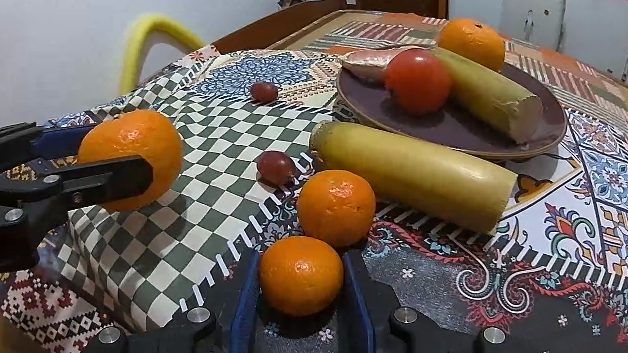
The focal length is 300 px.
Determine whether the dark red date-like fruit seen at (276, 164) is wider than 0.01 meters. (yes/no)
Yes.
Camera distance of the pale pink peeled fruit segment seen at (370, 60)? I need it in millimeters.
~229 millimeters.
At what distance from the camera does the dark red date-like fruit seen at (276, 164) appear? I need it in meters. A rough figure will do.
~0.17 meters.
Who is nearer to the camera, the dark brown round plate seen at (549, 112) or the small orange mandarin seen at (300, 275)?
The small orange mandarin.
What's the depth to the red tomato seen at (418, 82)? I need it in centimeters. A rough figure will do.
~18 centimeters.
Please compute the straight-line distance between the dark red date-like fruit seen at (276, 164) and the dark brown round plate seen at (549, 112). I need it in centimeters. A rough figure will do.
~22 centimeters.
